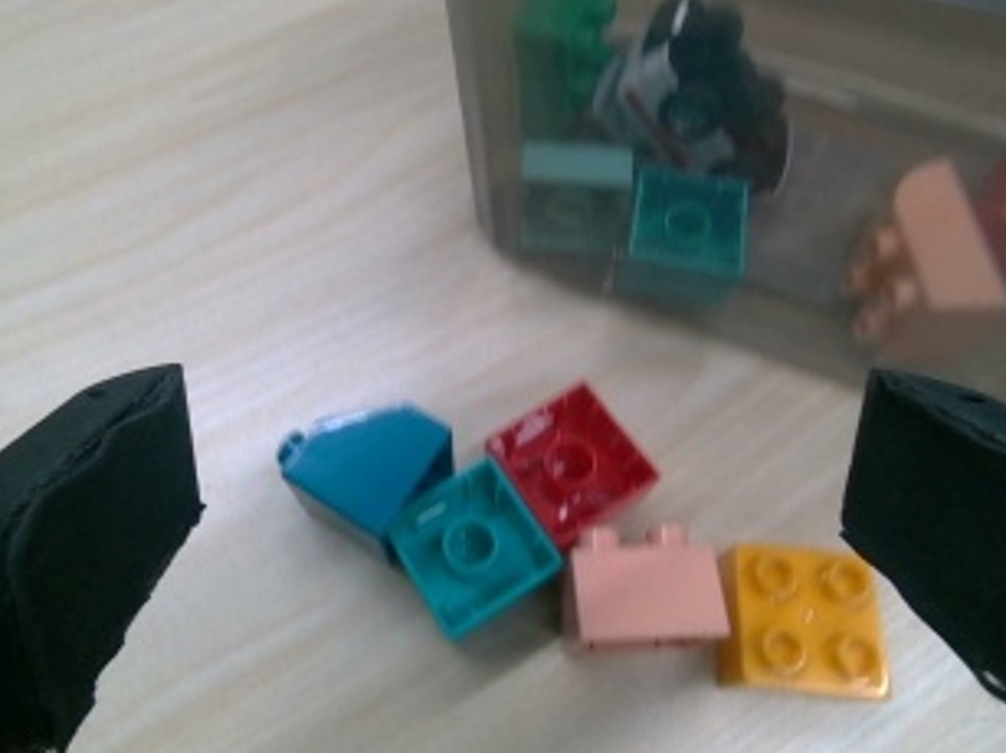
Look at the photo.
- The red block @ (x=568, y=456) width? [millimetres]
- 29 millimetres
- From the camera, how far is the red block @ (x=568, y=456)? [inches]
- 7 inches
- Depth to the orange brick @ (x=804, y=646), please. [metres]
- 0.16 metres
